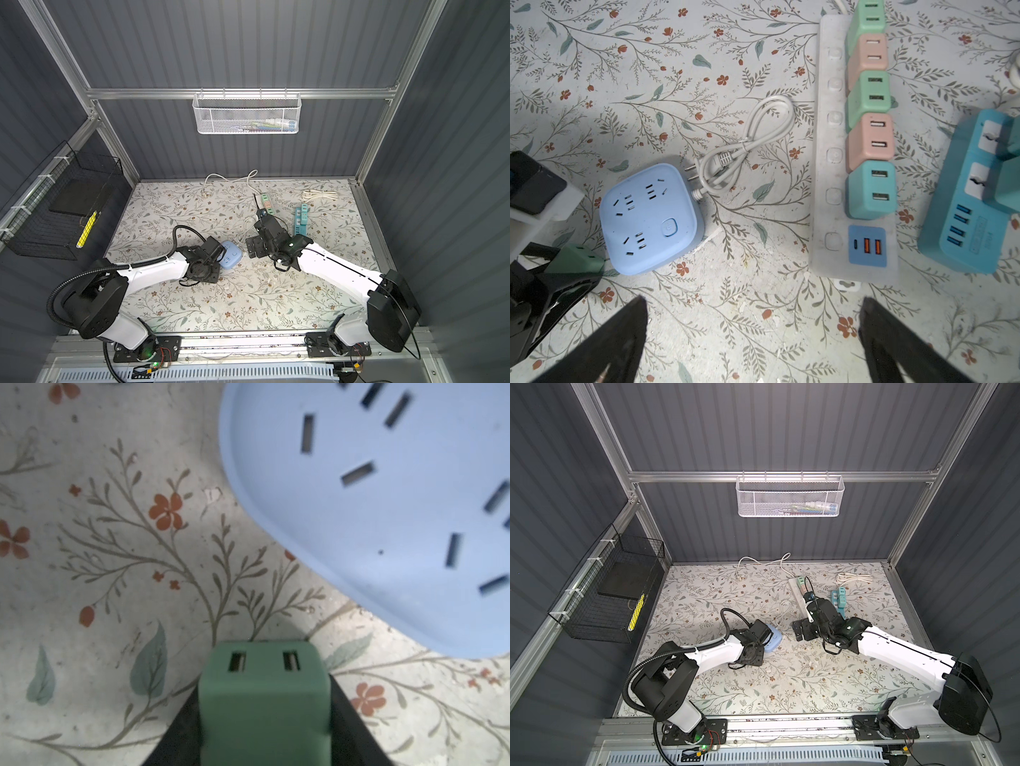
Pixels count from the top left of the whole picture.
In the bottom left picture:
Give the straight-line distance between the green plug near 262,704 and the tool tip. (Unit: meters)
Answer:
0.024 meters.
